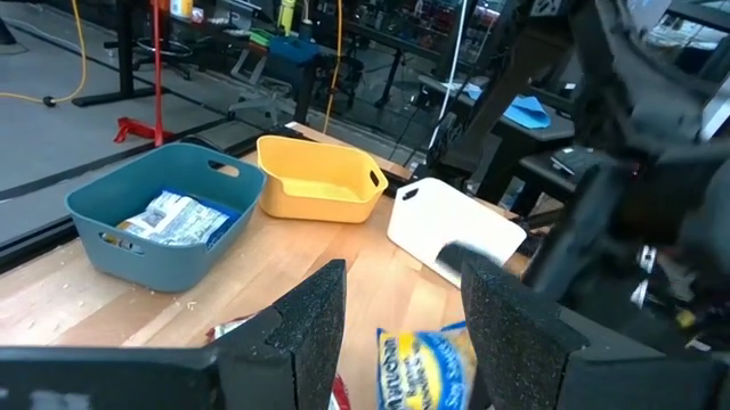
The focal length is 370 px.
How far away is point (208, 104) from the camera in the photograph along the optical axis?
3.07m

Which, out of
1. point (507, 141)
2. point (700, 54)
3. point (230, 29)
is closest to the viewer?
point (507, 141)

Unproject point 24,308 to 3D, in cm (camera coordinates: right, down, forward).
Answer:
(-32.5, 9.4, 34.6)

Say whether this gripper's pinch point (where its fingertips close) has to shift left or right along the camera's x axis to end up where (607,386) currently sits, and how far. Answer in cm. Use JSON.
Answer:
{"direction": "right", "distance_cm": 2.2}

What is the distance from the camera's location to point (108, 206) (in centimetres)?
42.6

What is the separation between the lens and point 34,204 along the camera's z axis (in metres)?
1.58

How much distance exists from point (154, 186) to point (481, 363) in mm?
526

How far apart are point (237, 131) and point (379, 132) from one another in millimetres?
1281

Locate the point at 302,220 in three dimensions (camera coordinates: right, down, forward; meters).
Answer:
(-0.107, 0.019, 0.604)

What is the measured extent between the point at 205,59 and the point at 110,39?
0.99 meters

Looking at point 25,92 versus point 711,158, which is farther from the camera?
point 25,92

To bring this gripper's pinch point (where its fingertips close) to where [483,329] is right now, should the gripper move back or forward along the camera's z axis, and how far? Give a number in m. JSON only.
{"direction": "back", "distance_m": 0.021}

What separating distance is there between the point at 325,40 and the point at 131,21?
1.46m

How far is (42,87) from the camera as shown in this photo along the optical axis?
98.41 inches

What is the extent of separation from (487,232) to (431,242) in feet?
0.38

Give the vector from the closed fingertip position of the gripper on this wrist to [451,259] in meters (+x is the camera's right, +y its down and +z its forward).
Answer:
(0.049, 0.017, 0.157)

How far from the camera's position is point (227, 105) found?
3166 millimetres

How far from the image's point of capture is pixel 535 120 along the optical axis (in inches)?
44.18

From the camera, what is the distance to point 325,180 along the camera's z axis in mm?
715

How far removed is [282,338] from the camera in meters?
0.06

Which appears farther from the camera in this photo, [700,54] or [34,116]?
[700,54]

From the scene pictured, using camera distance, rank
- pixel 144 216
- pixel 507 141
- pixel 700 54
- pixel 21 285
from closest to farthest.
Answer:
pixel 21 285 → pixel 144 216 → pixel 507 141 → pixel 700 54

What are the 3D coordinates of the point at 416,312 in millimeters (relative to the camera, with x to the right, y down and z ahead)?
(66, 141, 501)

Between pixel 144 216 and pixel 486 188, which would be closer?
pixel 144 216

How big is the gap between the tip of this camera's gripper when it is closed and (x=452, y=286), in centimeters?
49.0

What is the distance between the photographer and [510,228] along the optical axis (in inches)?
23.80

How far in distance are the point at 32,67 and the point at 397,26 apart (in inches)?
109.86
